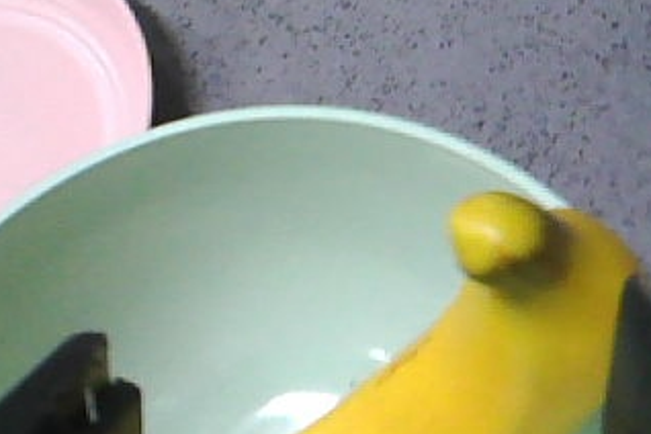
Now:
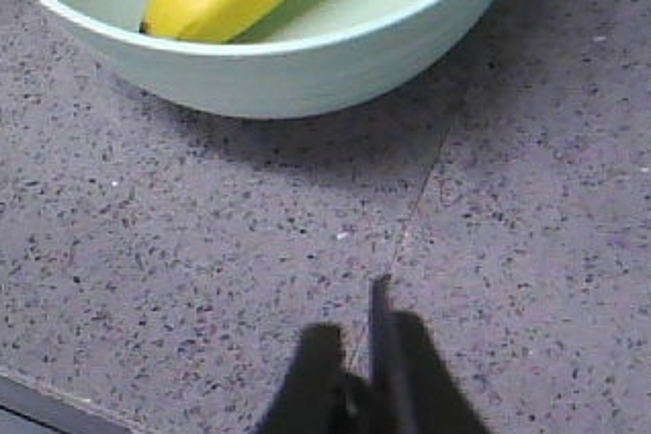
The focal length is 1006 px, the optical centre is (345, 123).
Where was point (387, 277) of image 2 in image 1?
out of view
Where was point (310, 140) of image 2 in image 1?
out of view
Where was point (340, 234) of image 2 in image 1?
out of view
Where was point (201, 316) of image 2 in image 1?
out of view
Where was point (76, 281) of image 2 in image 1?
out of view
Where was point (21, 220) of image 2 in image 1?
out of view
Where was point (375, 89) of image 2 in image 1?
out of view
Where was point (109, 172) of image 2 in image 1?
out of view
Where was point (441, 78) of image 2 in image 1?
out of view
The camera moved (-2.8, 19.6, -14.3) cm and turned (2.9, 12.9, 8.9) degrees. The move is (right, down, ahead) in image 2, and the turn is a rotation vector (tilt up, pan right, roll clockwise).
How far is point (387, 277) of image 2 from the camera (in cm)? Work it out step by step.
In image 1: out of view, so can't triangulate
Depth by eye ≈ 34.7 cm
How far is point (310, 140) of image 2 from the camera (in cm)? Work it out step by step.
In image 1: out of view, so can't triangulate
Depth by eye ≈ 37.8 cm
